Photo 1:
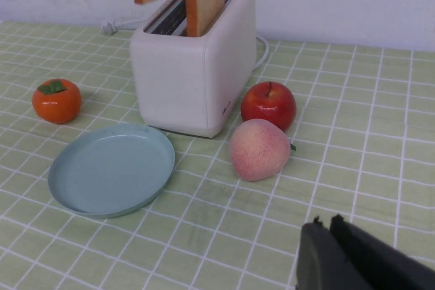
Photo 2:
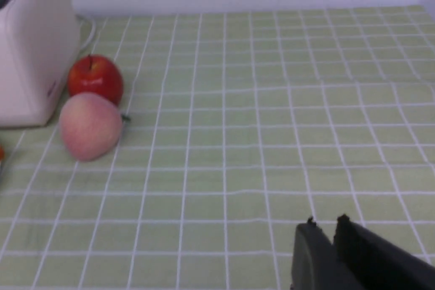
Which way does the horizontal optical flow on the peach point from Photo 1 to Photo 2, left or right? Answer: left
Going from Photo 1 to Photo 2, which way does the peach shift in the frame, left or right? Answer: left
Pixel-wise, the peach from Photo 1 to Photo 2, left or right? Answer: left
